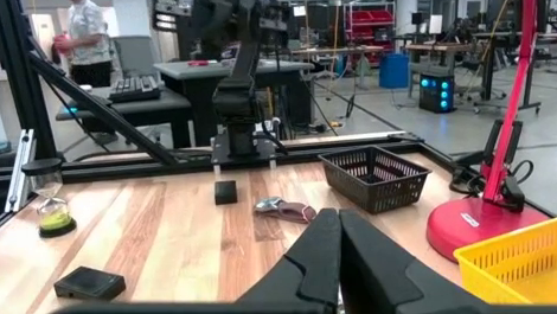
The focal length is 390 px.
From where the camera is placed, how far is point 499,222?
1.444 feet

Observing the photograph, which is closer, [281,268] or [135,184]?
[281,268]

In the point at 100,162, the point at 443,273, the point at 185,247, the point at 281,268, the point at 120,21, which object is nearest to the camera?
the point at 281,268

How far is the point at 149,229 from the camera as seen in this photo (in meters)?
0.541

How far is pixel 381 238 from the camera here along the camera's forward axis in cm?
8.3

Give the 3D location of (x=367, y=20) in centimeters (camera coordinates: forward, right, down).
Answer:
(452.9, 106.5, -161.6)

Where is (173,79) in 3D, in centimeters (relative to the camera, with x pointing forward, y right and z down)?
(127.5, -33.8, -24.9)

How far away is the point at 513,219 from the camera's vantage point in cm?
44.1

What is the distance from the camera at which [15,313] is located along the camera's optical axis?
389 mm

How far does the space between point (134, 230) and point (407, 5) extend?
4.785 meters

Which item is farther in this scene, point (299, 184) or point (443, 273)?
point (299, 184)

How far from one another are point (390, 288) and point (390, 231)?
1.501ft

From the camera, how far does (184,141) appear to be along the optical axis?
1235mm

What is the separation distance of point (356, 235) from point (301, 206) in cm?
47.9

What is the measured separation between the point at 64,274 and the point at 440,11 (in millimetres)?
5047

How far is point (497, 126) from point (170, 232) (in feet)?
1.475

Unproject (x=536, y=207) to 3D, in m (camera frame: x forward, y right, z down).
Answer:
(0.474, 0.333, 0.066)

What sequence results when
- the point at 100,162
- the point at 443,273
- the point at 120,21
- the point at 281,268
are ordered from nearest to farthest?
1. the point at 281,268
2. the point at 443,273
3. the point at 100,162
4. the point at 120,21

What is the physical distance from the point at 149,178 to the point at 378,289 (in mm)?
724

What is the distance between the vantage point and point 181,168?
29.66 inches

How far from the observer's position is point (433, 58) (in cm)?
484.2

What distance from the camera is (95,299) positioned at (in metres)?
0.386

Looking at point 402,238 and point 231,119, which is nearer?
point 402,238
